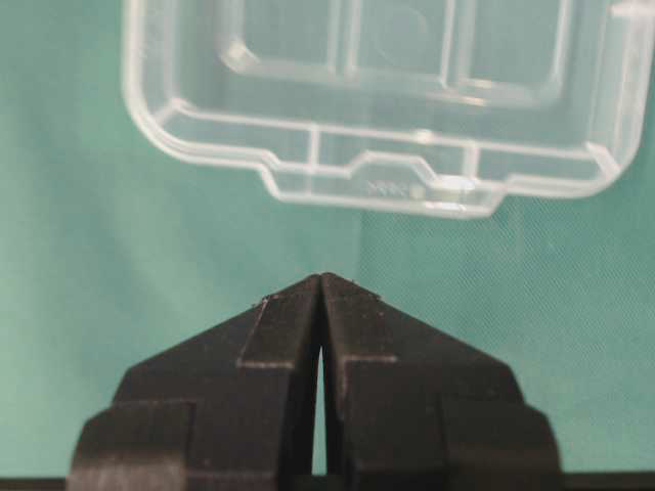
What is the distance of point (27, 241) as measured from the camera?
265 millimetres

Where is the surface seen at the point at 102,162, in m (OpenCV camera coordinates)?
(-0.087, -0.037, 0.263)

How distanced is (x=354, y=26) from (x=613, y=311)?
0.542ft

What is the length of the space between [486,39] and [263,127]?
9.5 cm

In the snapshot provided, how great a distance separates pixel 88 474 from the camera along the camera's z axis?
0.227 feet

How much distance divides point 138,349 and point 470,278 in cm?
14.2

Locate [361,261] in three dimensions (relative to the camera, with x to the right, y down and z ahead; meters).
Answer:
(0.016, 0.003, 0.278)

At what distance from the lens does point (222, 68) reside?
25.9cm

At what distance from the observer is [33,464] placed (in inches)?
10.98

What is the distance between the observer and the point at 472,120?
10.55 inches

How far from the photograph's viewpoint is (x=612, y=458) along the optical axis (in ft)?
0.99

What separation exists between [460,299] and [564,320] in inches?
1.90

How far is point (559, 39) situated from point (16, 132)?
218mm

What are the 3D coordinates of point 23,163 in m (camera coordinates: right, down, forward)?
(-0.118, -0.036, 0.261)

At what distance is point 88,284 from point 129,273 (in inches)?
0.67

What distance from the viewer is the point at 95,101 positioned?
259 mm

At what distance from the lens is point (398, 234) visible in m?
0.28

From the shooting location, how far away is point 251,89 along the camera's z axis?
0.855ft
